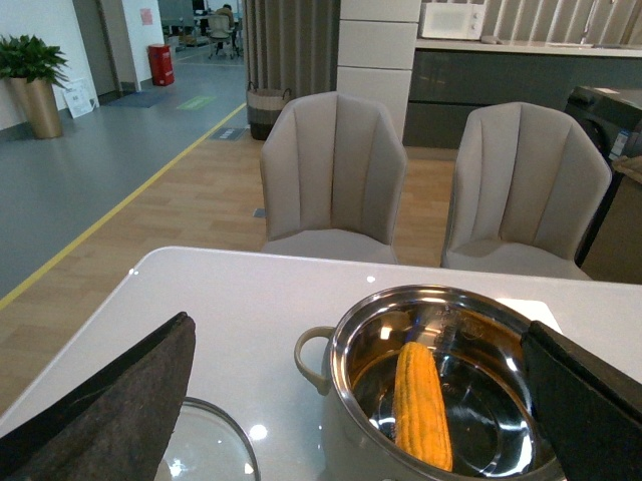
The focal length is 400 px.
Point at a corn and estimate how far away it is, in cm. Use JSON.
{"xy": [422, 436], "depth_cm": 34.6}
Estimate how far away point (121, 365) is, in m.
0.077
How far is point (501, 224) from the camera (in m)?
1.415
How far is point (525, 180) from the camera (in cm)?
132.1
